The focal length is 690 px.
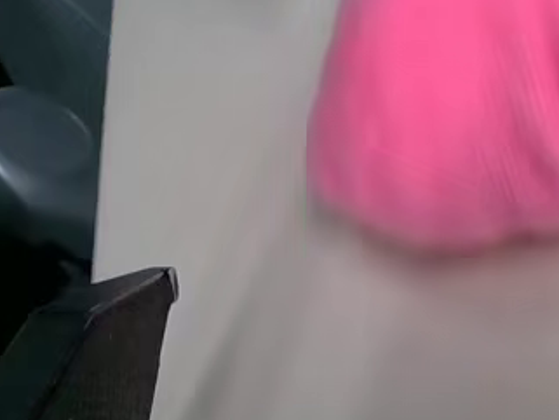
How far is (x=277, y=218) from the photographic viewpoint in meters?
0.180

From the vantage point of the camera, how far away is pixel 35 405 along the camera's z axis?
0.208 ft

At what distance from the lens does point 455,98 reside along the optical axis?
0.403ft

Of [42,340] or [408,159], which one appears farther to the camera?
[408,159]

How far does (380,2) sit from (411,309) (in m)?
0.067

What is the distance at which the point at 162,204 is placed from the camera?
0.196m

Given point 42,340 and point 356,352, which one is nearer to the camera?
point 42,340

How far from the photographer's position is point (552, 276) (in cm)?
14.2

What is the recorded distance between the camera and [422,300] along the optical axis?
0.153 meters

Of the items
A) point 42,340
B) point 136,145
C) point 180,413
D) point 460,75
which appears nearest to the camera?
point 42,340

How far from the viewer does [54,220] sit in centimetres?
40.2

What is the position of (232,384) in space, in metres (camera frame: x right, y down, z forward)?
(-0.011, 0.041, 0.161)

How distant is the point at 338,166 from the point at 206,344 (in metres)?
0.059

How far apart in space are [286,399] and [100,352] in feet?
0.278

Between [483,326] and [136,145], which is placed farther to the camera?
[136,145]

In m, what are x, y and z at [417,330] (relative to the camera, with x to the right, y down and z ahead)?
(0.031, 0.027, 0.150)

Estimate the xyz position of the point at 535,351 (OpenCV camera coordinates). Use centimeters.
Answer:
(5.3, 2.9, 13.6)

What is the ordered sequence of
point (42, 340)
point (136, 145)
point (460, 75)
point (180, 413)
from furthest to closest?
point (136, 145) → point (180, 413) → point (460, 75) → point (42, 340)

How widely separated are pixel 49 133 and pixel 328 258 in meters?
0.303

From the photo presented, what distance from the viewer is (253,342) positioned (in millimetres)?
165

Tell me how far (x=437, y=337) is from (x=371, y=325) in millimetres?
16

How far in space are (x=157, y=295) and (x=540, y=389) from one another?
0.080 metres

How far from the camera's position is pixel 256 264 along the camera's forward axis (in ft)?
0.576
